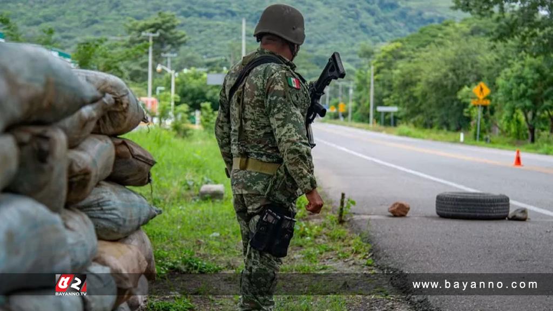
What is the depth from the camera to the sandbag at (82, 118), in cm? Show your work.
Edges: (63, 131), (114, 100)
Actual span across the line of sight ≈ 24.5 cm
Apparent span = √((114 − 63)² + (131 − 100)²) = 60 px
Focal length ≈ 840 px
Distance from the camera = focal length × actual span ÷ apparent span = 840 × 24.5 ÷ 60 = 343.0 cm
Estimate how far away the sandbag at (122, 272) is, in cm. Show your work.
Edges: (115, 241), (115, 307)
Actual span across the line of sight ≈ 28.4 cm
Apparent span = 307 − 241 = 66 px
Distance from the camera = focal length × actual span ÷ apparent span = 840 × 28.4 ÷ 66 = 361.5 cm
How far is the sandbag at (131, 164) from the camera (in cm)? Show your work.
Edges: (128, 139), (128, 185)
Actual span across the line of sight ≈ 24.2 cm
Apparent span = 185 − 139 = 46 px
Distance from the camera = focal length × actual span ÷ apparent span = 840 × 24.2 ÷ 46 = 441.9 cm
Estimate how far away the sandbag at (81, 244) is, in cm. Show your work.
Edges: (69, 209), (81, 271)
Actual span across the line of sight ≈ 23.8 cm
Apparent span = √((81 − 69)² + (271 − 209)²) = 63 px
Distance from the camera = focal length × actual span ÷ apparent span = 840 × 23.8 ÷ 63 = 317.3 cm
